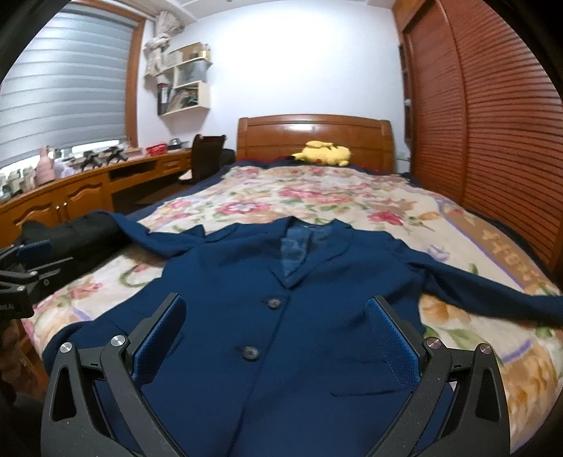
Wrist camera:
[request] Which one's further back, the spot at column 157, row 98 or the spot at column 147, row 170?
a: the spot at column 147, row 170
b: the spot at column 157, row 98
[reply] b
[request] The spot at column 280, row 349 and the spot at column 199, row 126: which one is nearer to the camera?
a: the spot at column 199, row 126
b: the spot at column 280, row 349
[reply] b
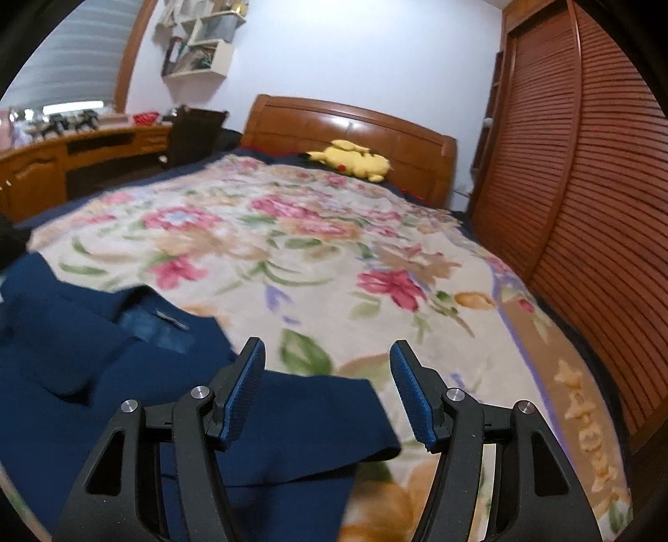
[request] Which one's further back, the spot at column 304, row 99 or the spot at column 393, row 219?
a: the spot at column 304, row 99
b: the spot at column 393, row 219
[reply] a
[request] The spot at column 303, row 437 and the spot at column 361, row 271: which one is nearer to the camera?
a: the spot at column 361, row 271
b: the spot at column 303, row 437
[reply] b
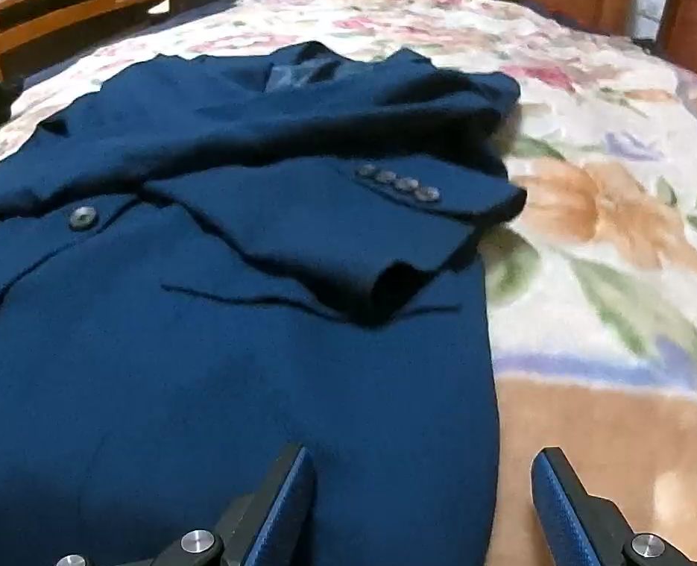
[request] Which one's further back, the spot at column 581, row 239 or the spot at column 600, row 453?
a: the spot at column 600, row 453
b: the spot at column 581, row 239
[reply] b
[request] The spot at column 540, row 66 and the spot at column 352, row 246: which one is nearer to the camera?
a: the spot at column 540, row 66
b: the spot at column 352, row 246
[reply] b
